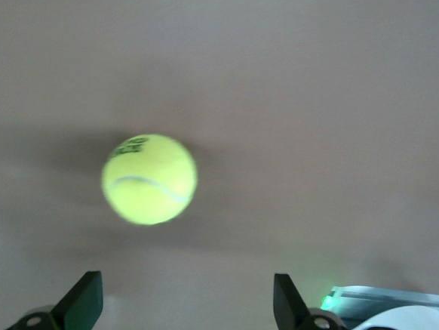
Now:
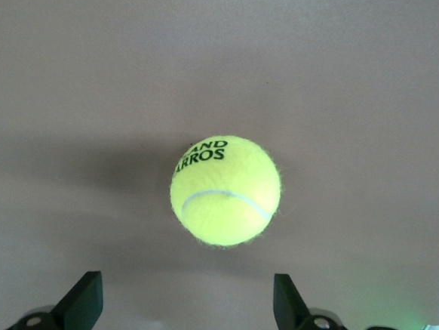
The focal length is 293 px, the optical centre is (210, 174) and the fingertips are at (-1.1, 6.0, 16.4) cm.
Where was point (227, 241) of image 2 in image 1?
[149, 220]
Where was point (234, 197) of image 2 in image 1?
[148, 183]
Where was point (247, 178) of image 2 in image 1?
[158, 168]
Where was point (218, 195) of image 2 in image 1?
[134, 181]
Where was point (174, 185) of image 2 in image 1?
[103, 172]
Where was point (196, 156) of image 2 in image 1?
[122, 149]
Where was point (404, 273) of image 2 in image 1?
[316, 245]
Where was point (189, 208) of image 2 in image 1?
[114, 191]
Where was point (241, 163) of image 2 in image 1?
[156, 155]
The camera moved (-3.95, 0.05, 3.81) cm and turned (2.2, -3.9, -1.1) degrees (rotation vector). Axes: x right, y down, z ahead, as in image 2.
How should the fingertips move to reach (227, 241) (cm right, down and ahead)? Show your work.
Same point in image 1: (149, 220)
Lens distortion: small
With the camera's turn undone = (149, 220) rotated by (-2.2, 3.9, 1.1) degrees = (168, 230)
Parallax in x = 168 - 227 = -59 px
Pixels from centre = 168 - 210 = -42 px
Depth = (focal length * move right - pixels from centre * move ahead) / parallax = (293 * (-3.95) - (-42) * 3.81) / (-59) = (-1157.35 - (-160.02)) / (-59) = -997.33 / (-59) = 16.9 cm
Right of the camera = (x - centre x) * depth / focal length = (227 - 210) * 16.9 / 293 = 1.0 cm
Down from the camera = (y - centre y) * depth / focal length = (241 - 174) * 16.9 / 293 = 3.9 cm
Offset = (right, down, depth) - fingertips = (1.0, 3.9, 16.9) - (-1.1, 6.0, 16.4) = (2.1, -2.1, 0.5) cm
Is that point where the fingertips would close? no
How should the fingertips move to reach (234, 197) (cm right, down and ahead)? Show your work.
Same point in image 1: (148, 183)
Lens distortion: small
With the camera's turn undone = (148, 183) rotated by (-2.2, 3.9, 1.1) degrees = (168, 193)
Parallax in x = 168 - 234 = -66 px
Pixels from centre = 168 - 210 = -42 px
Depth = (focal length * move right - pixels from centre * move ahead) / parallax = (293 * (-3.95) - (-42) * 3.81) / (-66) = (-1157.35 - (-160.02)) / (-66) = -997.33 / (-66) = 15.1 cm
Right of the camera = (x - centre x) * depth / focal length = (234 - 210) * 15.1 / 293 = 1.2 cm
Down from the camera = (y - centre y) * depth / focal length = (197 - 174) * 15.1 / 293 = 1.2 cm
Offset = (right, down, depth) - fingertips = (1.2, 1.2, 15.1) - (-1.1, 6.0, 16.4) = (2.3, -4.8, -1.3) cm
Is that point where the fingertips would close? no
